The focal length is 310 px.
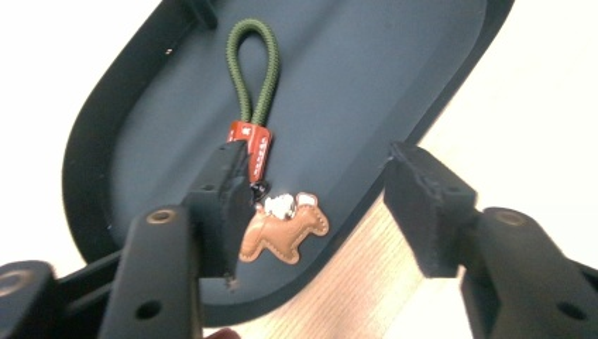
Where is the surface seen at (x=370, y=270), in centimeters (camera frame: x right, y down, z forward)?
(4.1, 5.8, 17.8)

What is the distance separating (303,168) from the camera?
184mm

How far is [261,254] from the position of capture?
182 millimetres

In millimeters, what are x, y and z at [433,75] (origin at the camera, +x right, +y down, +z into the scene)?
(81, -57, 184)

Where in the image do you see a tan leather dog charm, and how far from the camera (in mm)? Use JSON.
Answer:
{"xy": [287, 233], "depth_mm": 175}

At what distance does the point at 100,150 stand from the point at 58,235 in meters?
0.06

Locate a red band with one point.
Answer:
(251, 146)

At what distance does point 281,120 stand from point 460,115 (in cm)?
10.7

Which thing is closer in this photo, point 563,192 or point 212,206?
point 212,206

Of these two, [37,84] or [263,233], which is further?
[37,84]

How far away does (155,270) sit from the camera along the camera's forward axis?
6.0cm

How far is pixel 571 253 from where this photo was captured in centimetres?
17.2

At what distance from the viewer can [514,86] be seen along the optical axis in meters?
0.18

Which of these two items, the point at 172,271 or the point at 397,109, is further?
the point at 397,109

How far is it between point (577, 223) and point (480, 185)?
0.06 m

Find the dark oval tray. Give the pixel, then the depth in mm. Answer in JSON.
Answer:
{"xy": [395, 78], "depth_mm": 185}

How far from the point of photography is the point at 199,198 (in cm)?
7.9

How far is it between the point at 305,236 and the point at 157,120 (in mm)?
116

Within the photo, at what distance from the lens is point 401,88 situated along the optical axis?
0.606 feet

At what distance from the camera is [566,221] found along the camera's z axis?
0.568ft
